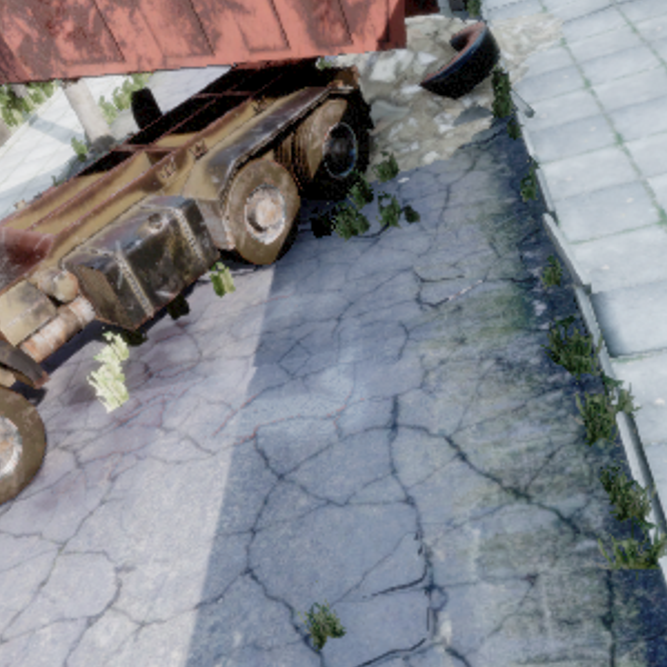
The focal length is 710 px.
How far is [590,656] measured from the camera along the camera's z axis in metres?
4.18

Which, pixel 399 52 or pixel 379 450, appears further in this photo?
pixel 399 52

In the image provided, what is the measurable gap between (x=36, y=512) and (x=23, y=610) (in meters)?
1.22

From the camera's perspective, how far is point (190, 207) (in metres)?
7.97

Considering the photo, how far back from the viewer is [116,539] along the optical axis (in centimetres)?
624

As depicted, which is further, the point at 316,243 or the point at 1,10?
the point at 316,243

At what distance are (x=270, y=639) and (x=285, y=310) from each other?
171 inches

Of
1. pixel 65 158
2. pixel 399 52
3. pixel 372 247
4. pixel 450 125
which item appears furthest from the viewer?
pixel 65 158

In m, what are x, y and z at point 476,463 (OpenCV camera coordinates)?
(1.16, 1.08, 5.71)

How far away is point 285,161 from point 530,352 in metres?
4.71

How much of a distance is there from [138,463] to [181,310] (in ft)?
8.62

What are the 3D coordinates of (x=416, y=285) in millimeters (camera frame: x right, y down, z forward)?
(916, -477, 8068)

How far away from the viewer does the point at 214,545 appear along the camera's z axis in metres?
5.82

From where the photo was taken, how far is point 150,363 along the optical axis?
27.8 feet

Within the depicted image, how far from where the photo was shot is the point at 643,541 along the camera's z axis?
173 inches

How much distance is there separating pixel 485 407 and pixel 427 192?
14.3 feet

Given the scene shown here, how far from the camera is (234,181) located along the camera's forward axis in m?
8.69

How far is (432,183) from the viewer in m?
9.94

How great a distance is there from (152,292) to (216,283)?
147 cm

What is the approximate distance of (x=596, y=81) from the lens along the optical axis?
1089 cm

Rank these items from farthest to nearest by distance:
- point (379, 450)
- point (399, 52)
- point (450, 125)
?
point (399, 52)
point (450, 125)
point (379, 450)

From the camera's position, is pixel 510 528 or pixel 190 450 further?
pixel 190 450

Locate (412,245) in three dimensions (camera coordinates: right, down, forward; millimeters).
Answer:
(937, -993, 8792)
